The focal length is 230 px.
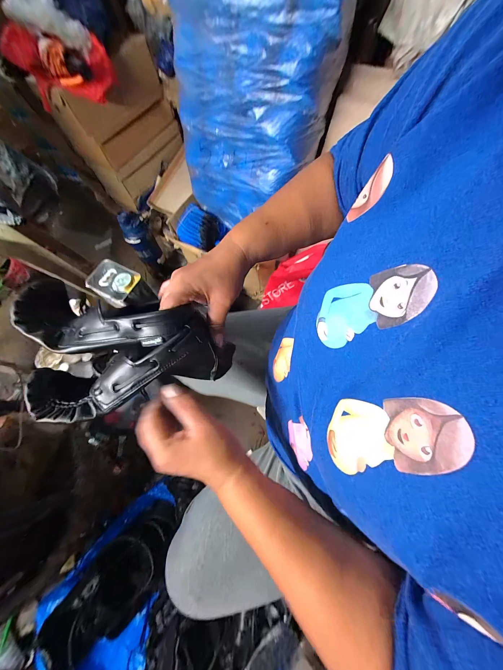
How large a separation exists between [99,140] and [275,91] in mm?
596

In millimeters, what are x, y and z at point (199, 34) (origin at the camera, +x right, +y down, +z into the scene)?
(-94, -547, 424)

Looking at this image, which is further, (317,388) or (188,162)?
(188,162)

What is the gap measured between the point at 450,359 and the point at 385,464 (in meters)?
0.075

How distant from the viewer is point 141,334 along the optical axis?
0.243 m

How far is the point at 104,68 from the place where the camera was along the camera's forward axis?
0.610 metres

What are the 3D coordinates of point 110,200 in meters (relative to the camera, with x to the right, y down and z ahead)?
(-0.625, -0.598, 1.036)

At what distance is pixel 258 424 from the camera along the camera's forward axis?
73.2 centimetres

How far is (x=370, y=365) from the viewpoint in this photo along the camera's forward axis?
172mm

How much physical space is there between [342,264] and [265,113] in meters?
0.478

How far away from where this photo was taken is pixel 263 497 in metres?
0.221

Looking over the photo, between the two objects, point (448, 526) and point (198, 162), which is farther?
point (198, 162)

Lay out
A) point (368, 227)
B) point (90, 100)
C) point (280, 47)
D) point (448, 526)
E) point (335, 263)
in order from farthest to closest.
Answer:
1. point (90, 100)
2. point (280, 47)
3. point (335, 263)
4. point (368, 227)
5. point (448, 526)

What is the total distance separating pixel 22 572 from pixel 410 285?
72.7 cm

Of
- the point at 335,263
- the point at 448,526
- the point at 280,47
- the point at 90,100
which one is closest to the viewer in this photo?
the point at 448,526

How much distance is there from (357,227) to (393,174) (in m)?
0.039

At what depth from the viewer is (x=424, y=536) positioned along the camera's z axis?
128 mm

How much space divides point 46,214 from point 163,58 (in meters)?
0.857

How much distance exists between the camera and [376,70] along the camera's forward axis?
478mm

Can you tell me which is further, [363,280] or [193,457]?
[193,457]

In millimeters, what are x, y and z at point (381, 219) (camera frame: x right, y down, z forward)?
(98, -87, 176)

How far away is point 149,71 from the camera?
70.4 centimetres

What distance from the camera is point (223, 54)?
1.402 feet
